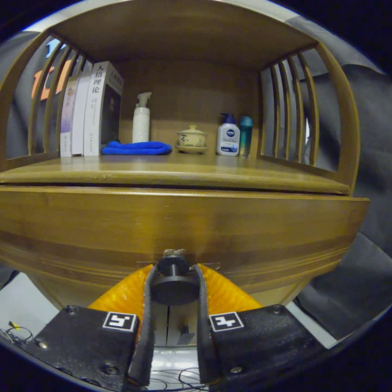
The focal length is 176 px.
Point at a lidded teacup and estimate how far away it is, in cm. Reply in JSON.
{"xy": [191, 139], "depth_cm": 39.5}
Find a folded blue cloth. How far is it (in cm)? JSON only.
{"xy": [137, 147], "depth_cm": 34.1}
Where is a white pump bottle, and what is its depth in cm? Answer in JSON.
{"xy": [141, 118], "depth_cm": 39.9}
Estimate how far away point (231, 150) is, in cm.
44.5
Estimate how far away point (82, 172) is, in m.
0.152
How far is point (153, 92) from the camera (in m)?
0.411
